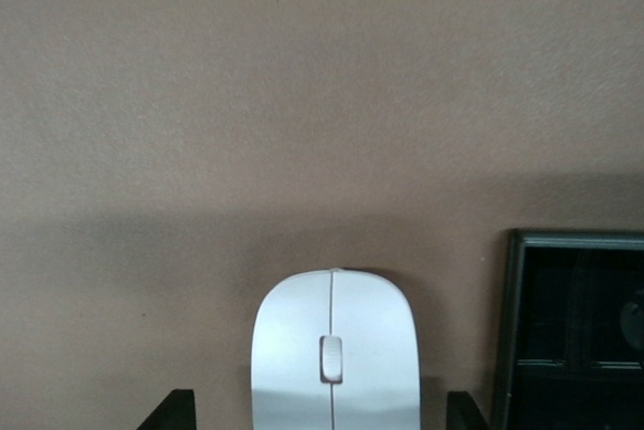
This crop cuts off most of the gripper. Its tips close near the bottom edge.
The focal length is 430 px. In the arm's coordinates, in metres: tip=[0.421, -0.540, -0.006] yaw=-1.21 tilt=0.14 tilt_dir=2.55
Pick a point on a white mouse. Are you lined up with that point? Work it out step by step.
White mouse: at (336, 387)
Spot straight below the gripper: (321, 416)
Offset right in the picture ≈ 0.010 m
Offset up in the picture ≈ 0.025 m
Picture right, in the arm's axes = (cos(yaw), sin(yaw)) = (cos(-1.21), sin(-1.21)) = (0.353, -0.936)
Picture up, in the arm's axes = (-sin(yaw), cos(yaw)) = (0.936, 0.353)
Move = offset right × picture right + offset up × picture up = 0.010 × (0.353, -0.936) + 0.025 × (0.936, 0.353) = (0.027, -0.001) m
New position = tip + move = (0.421, -0.540) + (0.027, -0.001) = (0.448, -0.541) m
Distance to move = √(0.027² + (-0.001)²) = 0.027 m
Lined up (within 0.02 m)? 0.027 ≥ 0.02, so no
